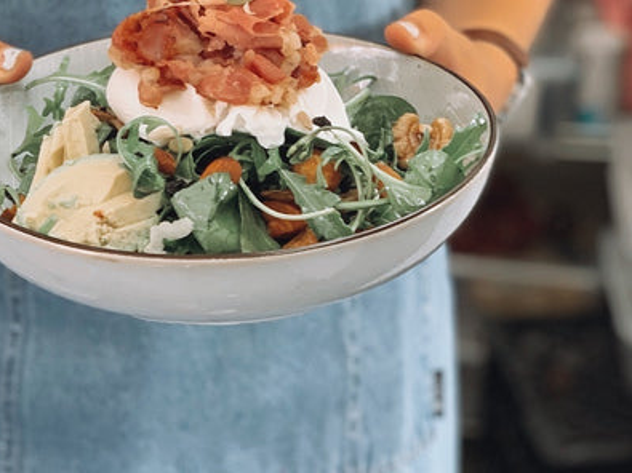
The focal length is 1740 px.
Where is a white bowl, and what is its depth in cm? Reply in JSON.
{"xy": [224, 272], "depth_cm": 67.8}
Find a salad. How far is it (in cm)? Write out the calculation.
Location: (224, 136)
Opposite edges: (13, 151), (484, 131)
Size in pixels = sqrt((484 - 13)**2 + (151 - 131)**2) = 471 px
Real size ~ 20.7 cm
Depth = focal length * real size / size in pixels = 1740 * 20.7 / 471 = 76.5 cm
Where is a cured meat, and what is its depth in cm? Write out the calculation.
Location: (218, 40)
Opposite edges: (117, 27), (322, 53)
Size in pixels = sqrt((322 - 117)**2 + (53 - 27)**2) = 207 px
Real size ~ 9.2 cm
Depth = focal length * real size / size in pixels = 1740 * 9.2 / 207 = 77.3 cm
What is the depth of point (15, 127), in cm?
82.5
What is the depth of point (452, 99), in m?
0.811
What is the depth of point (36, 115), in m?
0.815
